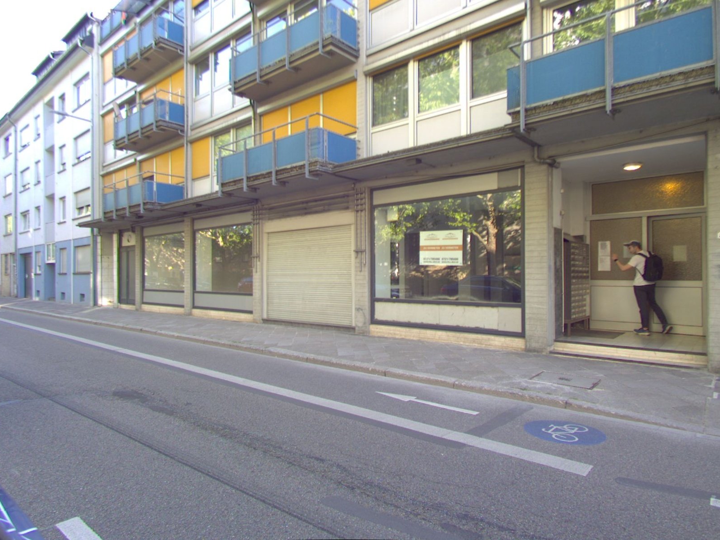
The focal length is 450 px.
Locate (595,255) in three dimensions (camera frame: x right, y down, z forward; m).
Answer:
(4.97, -0.30, 9.64)

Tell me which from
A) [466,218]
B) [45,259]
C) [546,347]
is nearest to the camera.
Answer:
[546,347]

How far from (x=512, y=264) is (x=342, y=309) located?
28.5ft

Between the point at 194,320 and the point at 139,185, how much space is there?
708cm

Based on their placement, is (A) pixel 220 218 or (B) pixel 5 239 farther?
(B) pixel 5 239

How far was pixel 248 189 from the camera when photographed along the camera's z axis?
11.2m

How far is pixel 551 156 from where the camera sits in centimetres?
782

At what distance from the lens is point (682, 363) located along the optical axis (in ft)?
22.5

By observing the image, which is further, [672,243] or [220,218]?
[220,218]

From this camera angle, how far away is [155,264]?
18.6m

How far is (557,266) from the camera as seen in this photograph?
802 cm

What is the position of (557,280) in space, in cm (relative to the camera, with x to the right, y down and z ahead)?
(350, 18, 805)

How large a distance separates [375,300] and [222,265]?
41.9ft

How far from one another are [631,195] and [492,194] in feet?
9.86

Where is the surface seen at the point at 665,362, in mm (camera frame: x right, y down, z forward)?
(4663, 1366, 6996)

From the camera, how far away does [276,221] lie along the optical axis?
41.6 ft

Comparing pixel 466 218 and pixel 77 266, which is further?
pixel 77 266

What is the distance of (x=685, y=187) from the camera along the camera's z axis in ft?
28.5

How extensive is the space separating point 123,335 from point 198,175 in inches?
228

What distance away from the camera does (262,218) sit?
12760mm

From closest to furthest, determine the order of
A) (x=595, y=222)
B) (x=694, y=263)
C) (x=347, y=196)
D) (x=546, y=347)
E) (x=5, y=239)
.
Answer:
1. (x=546, y=347)
2. (x=694, y=263)
3. (x=595, y=222)
4. (x=347, y=196)
5. (x=5, y=239)

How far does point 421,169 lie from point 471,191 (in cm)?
123

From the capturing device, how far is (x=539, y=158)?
7.93 metres
